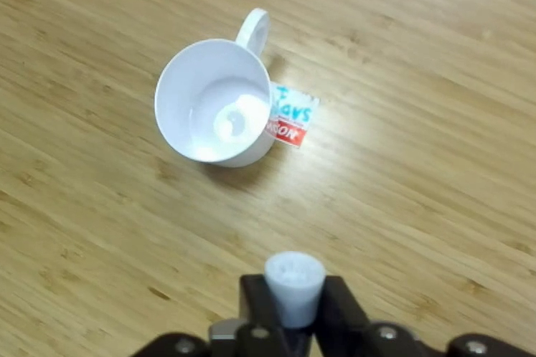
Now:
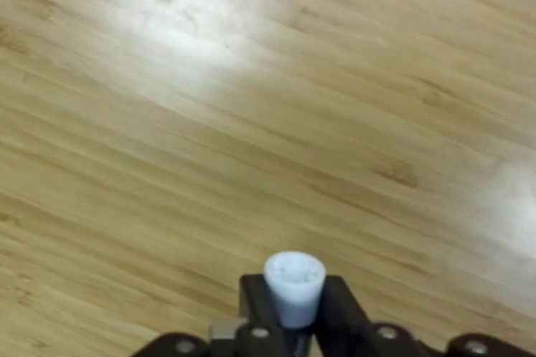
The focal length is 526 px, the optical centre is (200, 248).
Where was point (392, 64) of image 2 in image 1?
out of view
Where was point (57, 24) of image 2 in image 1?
[392, 30]
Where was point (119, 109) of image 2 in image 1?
[422, 81]
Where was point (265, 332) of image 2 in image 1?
on the gripper
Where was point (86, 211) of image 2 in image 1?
[386, 145]
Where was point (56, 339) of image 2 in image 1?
[344, 236]
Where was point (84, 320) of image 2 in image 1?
[368, 223]
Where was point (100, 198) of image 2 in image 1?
[398, 137]
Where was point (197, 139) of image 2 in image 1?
[473, 102]
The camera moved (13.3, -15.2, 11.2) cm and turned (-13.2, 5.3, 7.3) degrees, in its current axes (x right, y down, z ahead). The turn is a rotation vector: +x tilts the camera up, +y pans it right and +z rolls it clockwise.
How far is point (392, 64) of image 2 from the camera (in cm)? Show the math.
Match in image 1: out of view, so can't triangulate
Depth: about 20.3 cm
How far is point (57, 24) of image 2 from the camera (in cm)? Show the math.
Match in image 1: (392, 30)
Lens distortion: small
With the camera's turn undone = (392, 30) rotated by (13.2, -5.3, -7.3) degrees = (321, -144)
Shift in x = 321 - 57 = 264 px
Pixels from centre = 321 - 200 = 121 px
Depth = (focal length * move right - pixels from centre * move ahead) / shift = (526 * 13.3 - 121 * 11.2) / 264 = (6995.8 - 1355.2) / 264 = 5640.6 / 264 = 21.4 cm
